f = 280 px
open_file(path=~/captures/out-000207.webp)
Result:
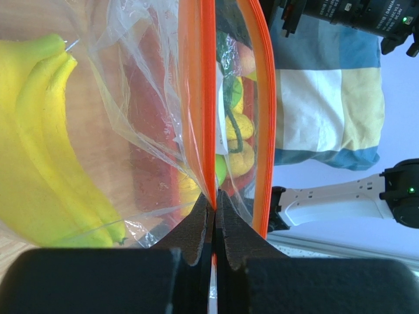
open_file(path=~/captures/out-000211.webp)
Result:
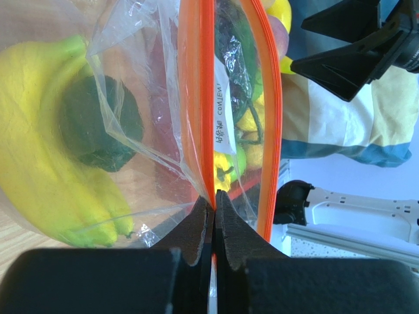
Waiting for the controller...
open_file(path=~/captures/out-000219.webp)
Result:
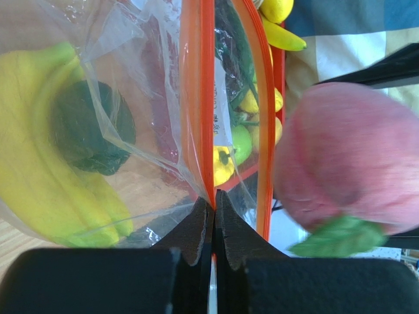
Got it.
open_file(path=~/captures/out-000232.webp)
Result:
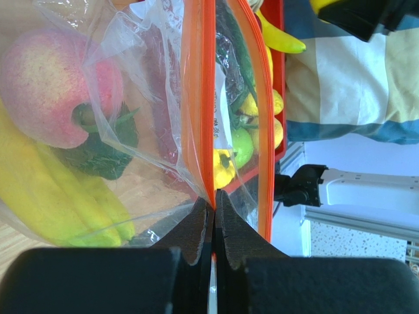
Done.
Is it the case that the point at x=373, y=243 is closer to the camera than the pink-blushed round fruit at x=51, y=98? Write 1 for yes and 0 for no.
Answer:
0
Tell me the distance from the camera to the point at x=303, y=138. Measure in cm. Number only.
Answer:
71
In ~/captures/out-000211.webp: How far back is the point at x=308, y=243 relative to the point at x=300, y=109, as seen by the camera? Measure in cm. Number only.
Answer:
35
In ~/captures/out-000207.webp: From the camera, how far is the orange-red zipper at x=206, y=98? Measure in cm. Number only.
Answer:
9
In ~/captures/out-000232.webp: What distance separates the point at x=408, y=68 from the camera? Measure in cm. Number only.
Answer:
56
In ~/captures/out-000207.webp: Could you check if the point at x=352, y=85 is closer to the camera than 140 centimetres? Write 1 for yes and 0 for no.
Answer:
1
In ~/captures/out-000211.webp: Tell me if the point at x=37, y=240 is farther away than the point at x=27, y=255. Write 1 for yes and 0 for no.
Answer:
1
